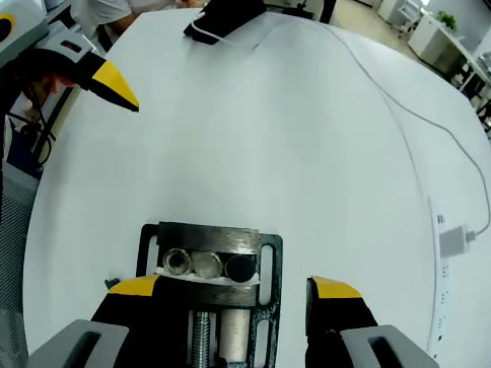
Give me the range from the camera to the stopper.
1) 5.1 inches
2) 2.8 inches
3) 9.5 inches
4) 17.6 inches
1

Would the stopper go between two walls 1.6 inches apart?
1) No
2) Yes
2

What's the distance to the vise from the camera position?
1) 1.9 inches
2) 6.2 inches
3) 4.2 inches
4) 2.8 inches
2

